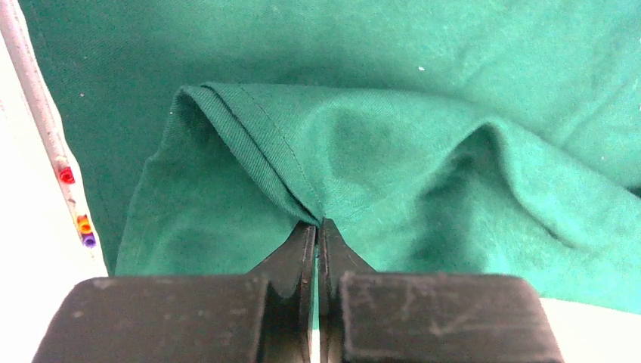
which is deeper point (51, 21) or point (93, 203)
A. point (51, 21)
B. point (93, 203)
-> B.
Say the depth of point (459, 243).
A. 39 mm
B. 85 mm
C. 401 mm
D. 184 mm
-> D.
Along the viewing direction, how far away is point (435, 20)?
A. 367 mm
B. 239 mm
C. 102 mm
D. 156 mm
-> D.
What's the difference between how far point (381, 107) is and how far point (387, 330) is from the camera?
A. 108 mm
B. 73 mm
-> A.
